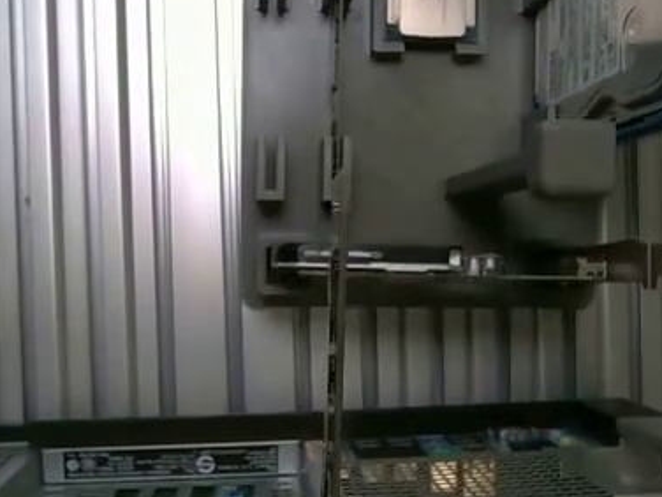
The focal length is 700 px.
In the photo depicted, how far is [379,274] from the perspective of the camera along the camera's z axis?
330 mm

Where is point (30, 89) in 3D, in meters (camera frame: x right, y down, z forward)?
(-0.172, -0.092, 0.386)

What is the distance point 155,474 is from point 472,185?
23.2 cm

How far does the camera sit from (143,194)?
39.5 centimetres

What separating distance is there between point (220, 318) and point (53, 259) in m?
0.102

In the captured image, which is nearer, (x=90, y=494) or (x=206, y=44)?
(x=90, y=494)

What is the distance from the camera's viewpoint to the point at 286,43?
0.397 m

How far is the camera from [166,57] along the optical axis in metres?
0.397

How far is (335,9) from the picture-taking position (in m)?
0.395

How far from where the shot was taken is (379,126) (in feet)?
1.322

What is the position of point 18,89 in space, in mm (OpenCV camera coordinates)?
(-180, -92, 388)

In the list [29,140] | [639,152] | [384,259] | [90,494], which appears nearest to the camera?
[384,259]

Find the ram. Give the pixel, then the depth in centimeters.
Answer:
(331, 185), 38.5 centimeters

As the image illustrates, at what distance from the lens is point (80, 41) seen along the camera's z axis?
391mm

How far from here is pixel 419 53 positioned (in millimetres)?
406

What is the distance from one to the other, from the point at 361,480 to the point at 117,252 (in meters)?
0.187

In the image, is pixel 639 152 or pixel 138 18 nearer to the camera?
pixel 138 18

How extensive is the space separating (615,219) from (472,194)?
110mm
